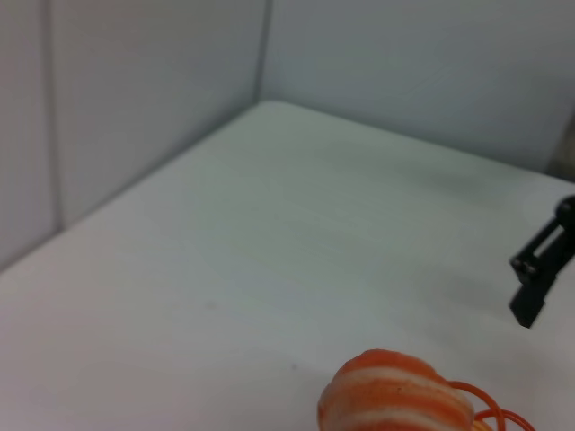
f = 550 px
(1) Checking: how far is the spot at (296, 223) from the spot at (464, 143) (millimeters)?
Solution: 304
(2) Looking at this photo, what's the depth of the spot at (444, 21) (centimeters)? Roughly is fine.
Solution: 63
